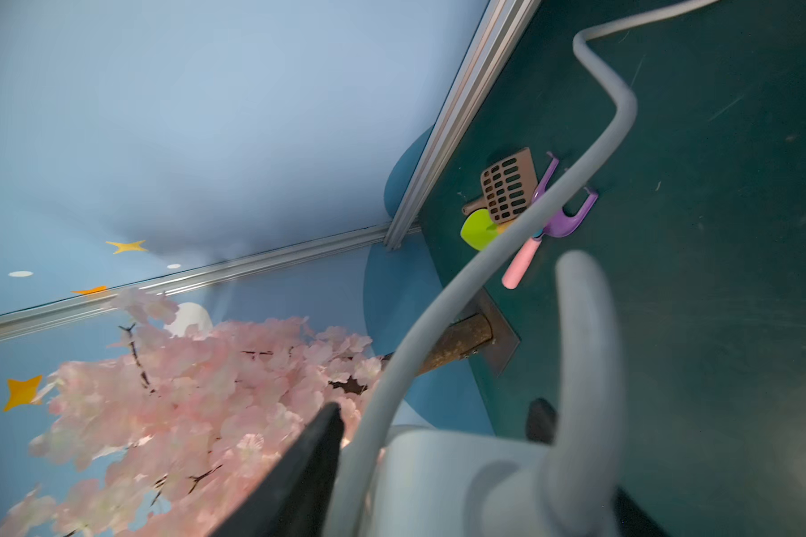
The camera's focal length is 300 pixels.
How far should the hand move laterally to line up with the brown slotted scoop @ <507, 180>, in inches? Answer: Compared with the fingertips, the brown slotted scoop @ <507, 180> sits off to the side by 4 in to the right.
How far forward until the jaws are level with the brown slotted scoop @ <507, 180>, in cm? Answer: The fingertips would draw even with the brown slotted scoop @ <507, 180> after a forward move of 36 cm.
